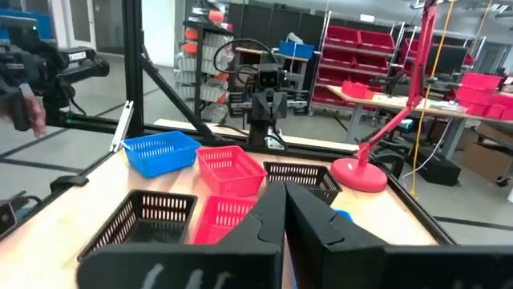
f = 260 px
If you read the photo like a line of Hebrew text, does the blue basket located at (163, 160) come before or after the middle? After
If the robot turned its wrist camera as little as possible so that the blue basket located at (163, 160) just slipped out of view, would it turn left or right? Right
